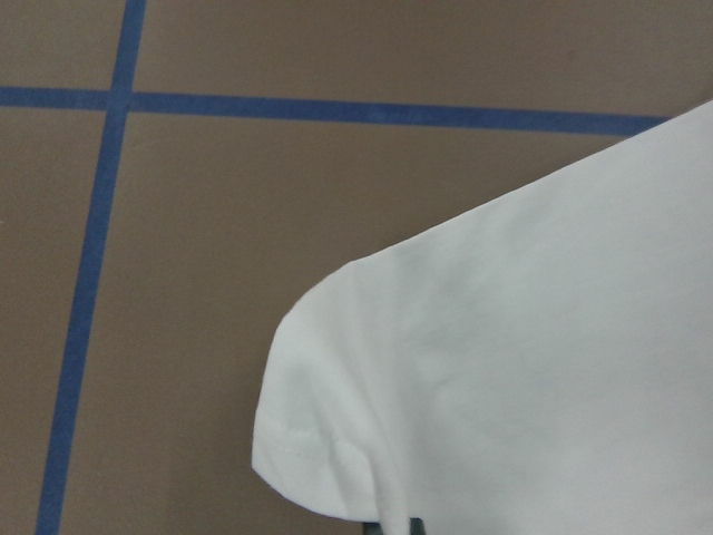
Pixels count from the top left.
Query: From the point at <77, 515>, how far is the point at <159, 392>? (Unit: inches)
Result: 2.4 inches
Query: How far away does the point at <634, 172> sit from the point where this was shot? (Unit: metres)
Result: 0.225 metres
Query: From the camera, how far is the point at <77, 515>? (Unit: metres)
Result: 0.219 metres
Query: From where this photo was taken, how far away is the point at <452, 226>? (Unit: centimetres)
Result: 22.3 centimetres
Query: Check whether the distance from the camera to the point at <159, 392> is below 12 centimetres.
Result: No
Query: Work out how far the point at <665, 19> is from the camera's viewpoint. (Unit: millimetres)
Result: 241 millimetres
